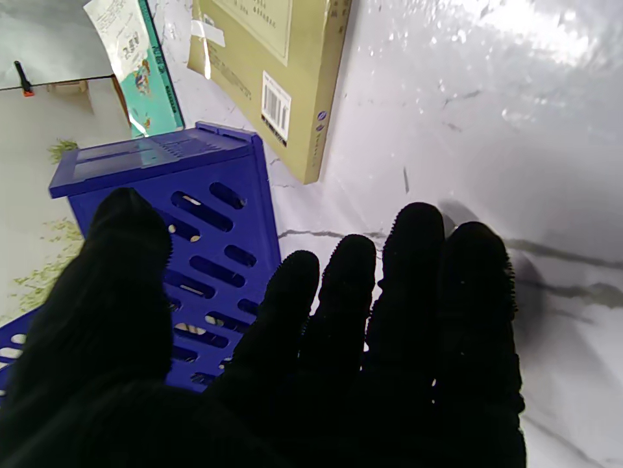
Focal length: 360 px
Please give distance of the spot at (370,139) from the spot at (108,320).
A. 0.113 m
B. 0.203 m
A
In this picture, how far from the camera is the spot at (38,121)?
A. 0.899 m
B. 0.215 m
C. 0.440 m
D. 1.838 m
A
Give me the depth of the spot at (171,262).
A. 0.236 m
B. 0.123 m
A
